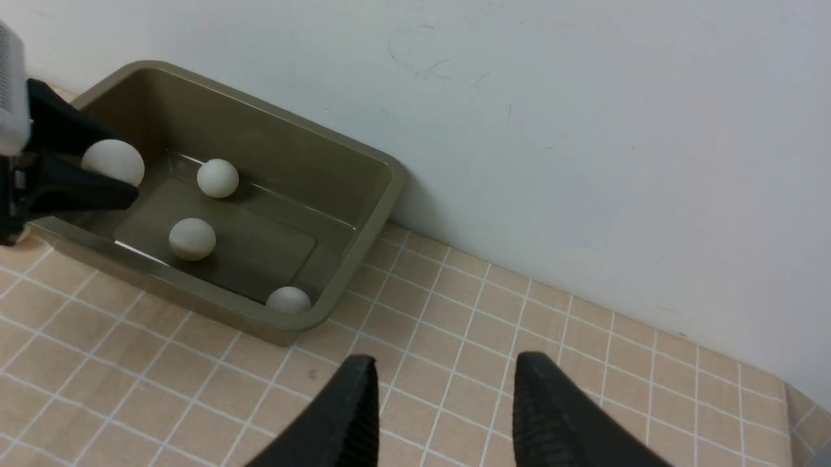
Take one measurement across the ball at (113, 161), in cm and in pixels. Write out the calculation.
Physical size: about 2.8 cm
Edge pixels: (109, 176), (121, 140)
Size in the image = sqrt((121 - 109)^2 + (176 - 140)^2) = 38 px
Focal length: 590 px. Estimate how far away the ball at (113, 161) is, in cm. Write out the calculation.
Distance = focal length * physical size / size in the image = 590 * 2.8 / 38 = 43.5 cm
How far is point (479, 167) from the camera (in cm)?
57.9
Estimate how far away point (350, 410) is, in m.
0.09
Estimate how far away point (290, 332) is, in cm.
44.8
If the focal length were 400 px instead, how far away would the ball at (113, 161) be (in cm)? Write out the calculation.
Distance = focal length * physical size / size in the image = 400 * 2.8 / 38 = 29.5 cm
